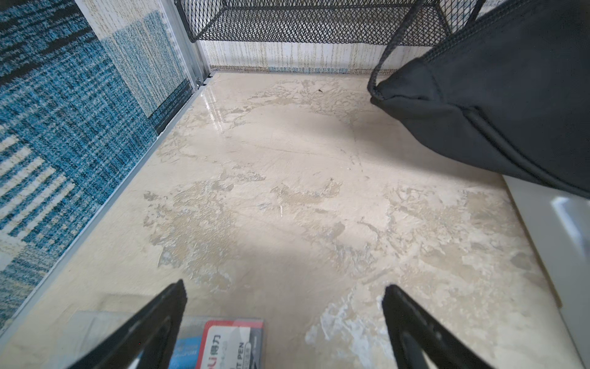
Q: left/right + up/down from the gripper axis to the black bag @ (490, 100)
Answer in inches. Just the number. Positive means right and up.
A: (4.3, 2.9)
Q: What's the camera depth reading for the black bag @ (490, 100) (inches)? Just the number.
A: 4.3
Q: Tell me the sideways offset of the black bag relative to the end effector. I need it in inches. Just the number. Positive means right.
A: 4.3
